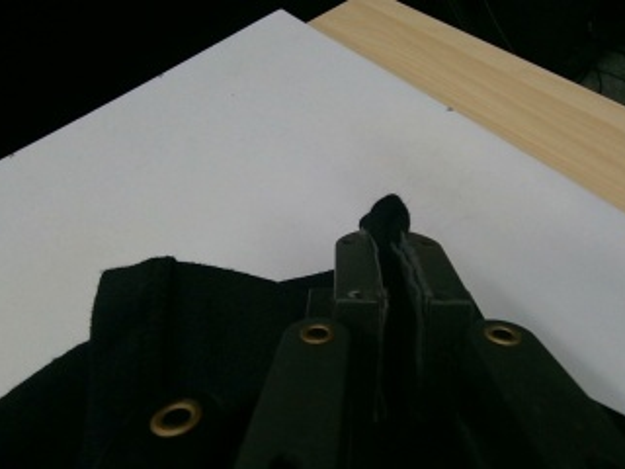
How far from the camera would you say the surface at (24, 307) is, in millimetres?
246
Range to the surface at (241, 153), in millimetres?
283
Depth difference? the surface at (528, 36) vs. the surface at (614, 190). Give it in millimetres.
878
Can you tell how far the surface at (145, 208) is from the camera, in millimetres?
272
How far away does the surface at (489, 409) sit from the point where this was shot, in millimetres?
60
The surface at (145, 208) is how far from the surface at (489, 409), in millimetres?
252
